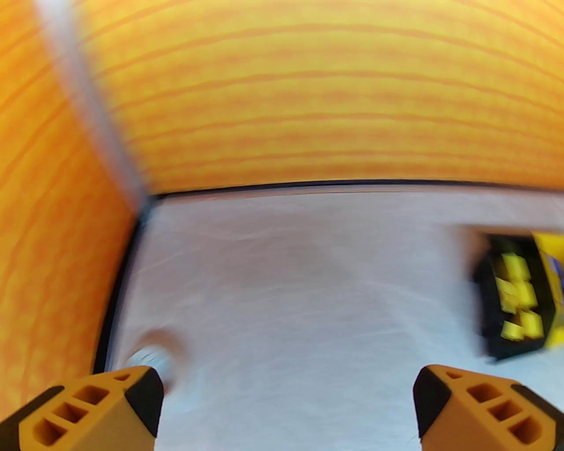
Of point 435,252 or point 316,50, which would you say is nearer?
point 316,50

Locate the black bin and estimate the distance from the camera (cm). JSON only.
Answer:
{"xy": [489, 304], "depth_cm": 31.9}

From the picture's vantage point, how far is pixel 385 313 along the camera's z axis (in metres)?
0.38

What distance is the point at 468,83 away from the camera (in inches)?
13.92

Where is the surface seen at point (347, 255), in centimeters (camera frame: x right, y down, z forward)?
(10.1, 2.9, 44.4)

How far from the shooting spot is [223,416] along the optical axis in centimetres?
32.0

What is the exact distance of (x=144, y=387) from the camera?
0.08 metres

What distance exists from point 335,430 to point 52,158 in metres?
0.54

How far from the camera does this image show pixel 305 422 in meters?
0.31

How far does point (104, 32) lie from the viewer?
299 millimetres

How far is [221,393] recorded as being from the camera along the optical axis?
13.40 inches

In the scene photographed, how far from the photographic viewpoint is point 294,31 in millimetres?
329

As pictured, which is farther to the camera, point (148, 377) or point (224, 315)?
point (224, 315)

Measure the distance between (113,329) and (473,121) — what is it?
71.9 cm

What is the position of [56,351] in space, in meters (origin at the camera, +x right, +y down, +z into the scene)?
(-0.333, 0.170, 0.308)

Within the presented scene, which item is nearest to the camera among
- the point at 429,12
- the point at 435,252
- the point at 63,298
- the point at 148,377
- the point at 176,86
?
the point at 148,377

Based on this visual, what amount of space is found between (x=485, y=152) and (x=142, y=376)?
61.8 centimetres

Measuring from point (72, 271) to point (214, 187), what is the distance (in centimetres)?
31.7
